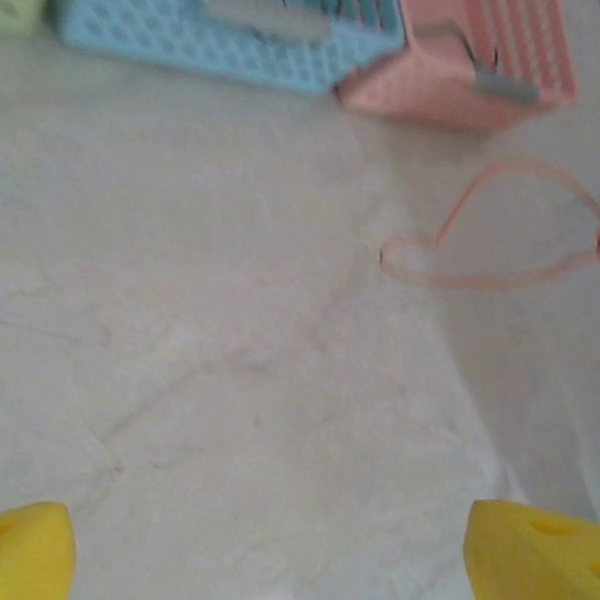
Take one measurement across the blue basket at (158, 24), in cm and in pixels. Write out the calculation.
Real size ≈ 20.8 cm
Edges: (63, 39), (403, 39)
Size in the image = 403 − 63 = 340 px
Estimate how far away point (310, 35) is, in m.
0.31
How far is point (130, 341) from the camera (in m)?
0.31
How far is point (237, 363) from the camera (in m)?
0.34
